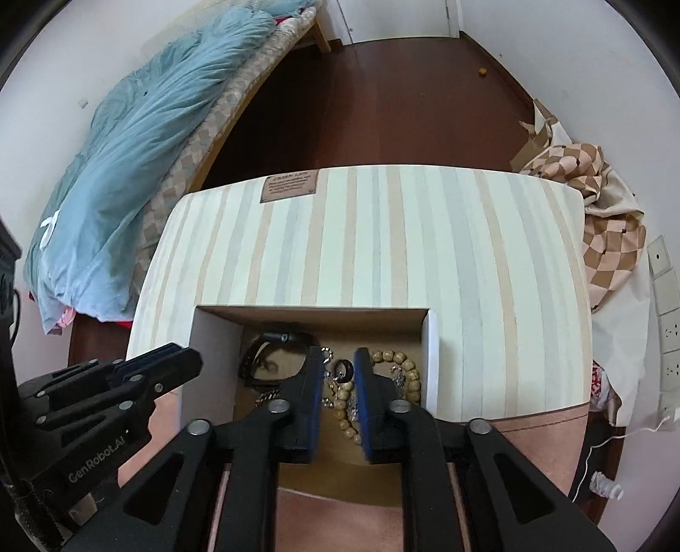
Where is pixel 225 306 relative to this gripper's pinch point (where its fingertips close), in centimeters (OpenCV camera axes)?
(-8.4, -2.3, 5.1)

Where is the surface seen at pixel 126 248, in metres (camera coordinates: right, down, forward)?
(-0.361, -0.069, 0.334)

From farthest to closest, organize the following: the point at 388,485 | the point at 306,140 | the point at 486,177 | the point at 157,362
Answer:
the point at 306,140
the point at 486,177
the point at 388,485
the point at 157,362

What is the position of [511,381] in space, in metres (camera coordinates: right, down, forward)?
(0.140, 0.075, 0.168)

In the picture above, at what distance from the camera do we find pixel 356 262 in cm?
24.0

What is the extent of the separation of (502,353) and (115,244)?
1.733 ft

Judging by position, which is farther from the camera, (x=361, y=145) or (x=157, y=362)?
(x=361, y=145)

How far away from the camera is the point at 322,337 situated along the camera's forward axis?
22.2 centimetres

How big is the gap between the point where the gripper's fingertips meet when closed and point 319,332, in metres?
0.090

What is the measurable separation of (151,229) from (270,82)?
167.5 centimetres

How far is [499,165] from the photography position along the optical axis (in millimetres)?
726

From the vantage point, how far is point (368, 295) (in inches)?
8.92

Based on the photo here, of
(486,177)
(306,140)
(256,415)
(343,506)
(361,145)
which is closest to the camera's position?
(256,415)

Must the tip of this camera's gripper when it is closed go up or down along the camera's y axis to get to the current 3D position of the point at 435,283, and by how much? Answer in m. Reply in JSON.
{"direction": "up", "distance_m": 0.041}

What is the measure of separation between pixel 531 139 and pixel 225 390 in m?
0.879

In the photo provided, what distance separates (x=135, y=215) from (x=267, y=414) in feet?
1.508

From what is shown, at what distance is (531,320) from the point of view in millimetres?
178

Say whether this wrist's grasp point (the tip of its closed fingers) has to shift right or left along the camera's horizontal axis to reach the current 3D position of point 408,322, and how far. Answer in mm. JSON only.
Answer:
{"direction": "right", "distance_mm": 46}

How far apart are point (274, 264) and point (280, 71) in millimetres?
2028

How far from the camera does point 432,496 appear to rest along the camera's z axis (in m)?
0.039

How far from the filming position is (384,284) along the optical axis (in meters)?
0.226

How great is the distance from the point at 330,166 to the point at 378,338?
859 mm

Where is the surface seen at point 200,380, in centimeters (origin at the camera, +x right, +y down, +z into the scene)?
(-11.3, 7.5, 18.5)

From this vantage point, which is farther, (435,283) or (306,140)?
(306,140)

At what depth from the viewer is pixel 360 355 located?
11.2 centimetres

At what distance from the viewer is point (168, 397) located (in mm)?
250

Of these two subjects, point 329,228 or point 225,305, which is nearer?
point 225,305
